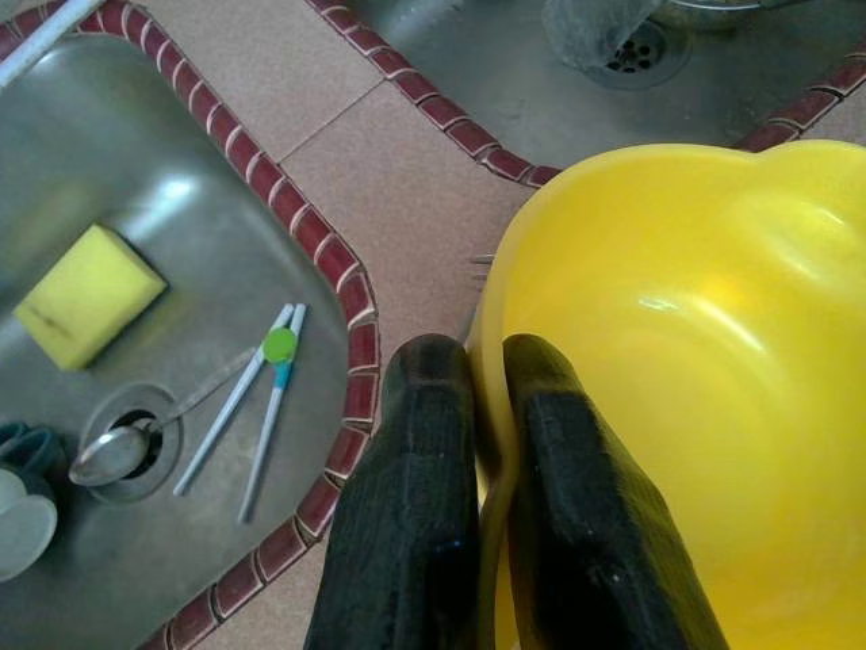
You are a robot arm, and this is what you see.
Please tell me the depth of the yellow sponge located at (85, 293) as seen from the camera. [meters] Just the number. 0.402
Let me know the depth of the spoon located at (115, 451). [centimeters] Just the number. 39.0
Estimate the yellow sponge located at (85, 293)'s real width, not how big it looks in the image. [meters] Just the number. 0.068
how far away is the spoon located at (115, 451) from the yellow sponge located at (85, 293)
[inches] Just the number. 4.7
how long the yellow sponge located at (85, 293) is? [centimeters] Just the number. 9.7
